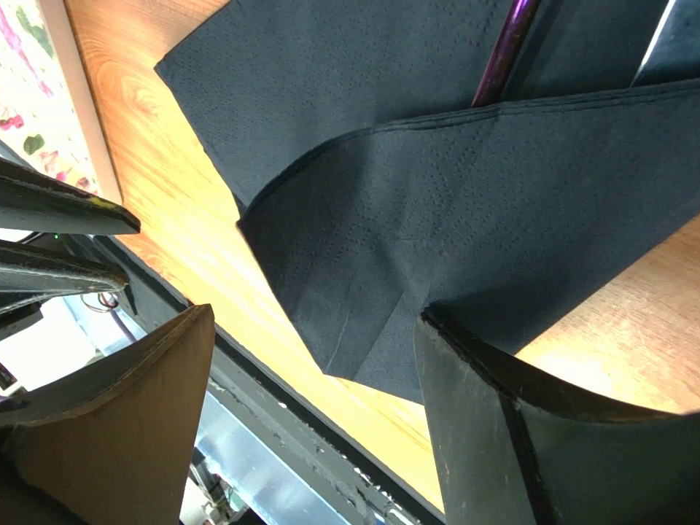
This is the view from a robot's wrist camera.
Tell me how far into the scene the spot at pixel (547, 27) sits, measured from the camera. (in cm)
Depth: 9.5 cm.
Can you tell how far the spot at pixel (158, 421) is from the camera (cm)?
Depth: 9.6 cm.
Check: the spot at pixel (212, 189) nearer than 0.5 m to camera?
Yep.
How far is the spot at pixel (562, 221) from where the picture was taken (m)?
Its depth is about 0.104 m.
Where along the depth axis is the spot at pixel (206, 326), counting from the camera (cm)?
About 13.8 cm from the camera.
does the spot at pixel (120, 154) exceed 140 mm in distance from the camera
Yep.
